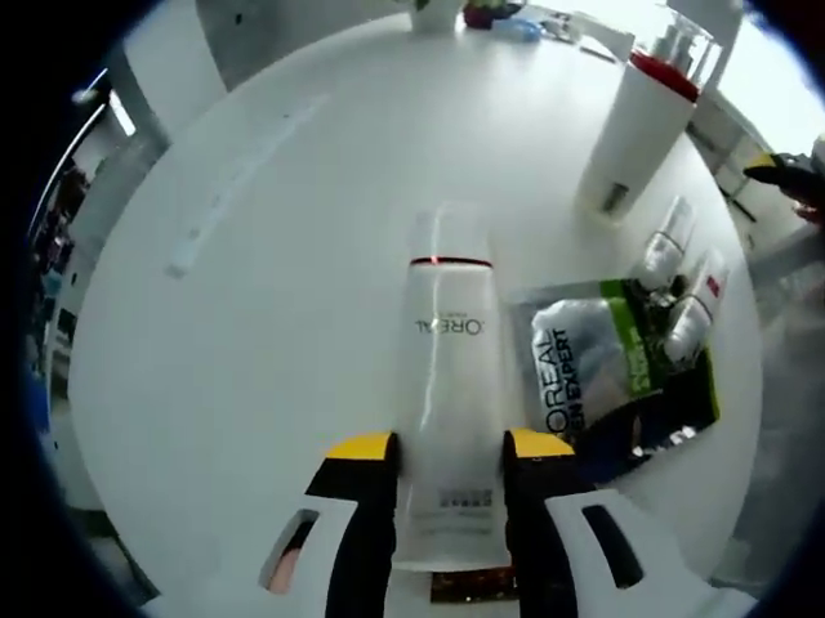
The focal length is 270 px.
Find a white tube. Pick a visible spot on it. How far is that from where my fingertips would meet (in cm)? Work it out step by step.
Where the fingertips would meet: at (433, 422), depth ≈ 12.4 cm
White tube: at (451, 515), depth ≈ 9.0 cm
Forward = object depth - fingertip depth = 9.0 - 12.4 = -3.4 cm
Right of the fingertips ≈ 0.8 cm
Down from the fingertips ≈ 3.0 cm
Distance = √(forward² + right² + down²) = √((-3.4)² + 0.8² + 3.0²) = 4.6 cm
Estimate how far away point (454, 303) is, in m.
0.12
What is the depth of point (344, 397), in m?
0.14
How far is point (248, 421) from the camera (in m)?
0.13
